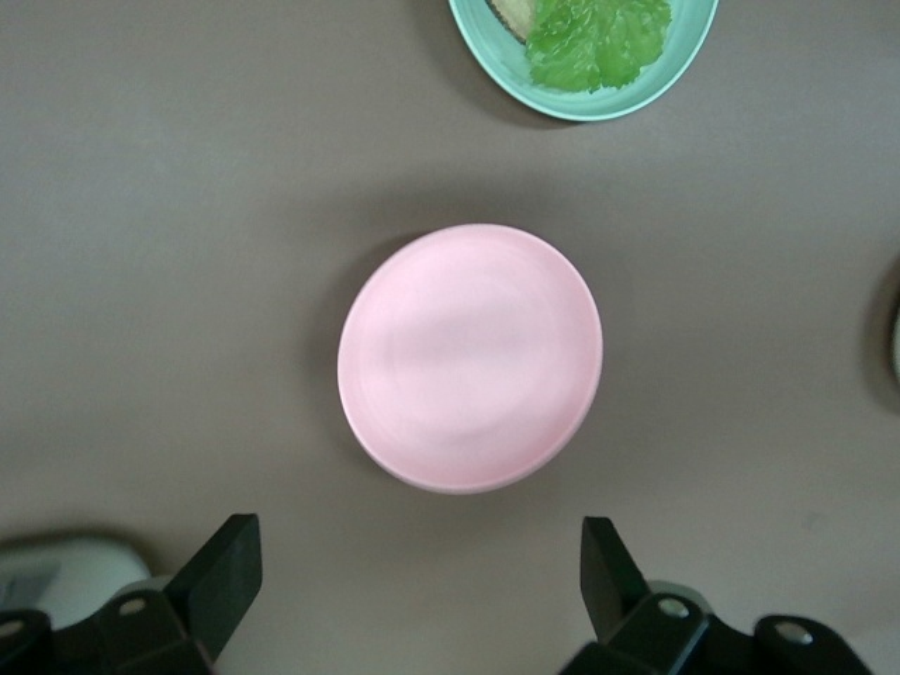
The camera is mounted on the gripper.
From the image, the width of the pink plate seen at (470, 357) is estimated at 19.6 centimeters.
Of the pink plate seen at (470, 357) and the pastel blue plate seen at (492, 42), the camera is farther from the pink plate.
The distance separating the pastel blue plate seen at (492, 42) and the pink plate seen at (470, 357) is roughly 21.9 centimeters.
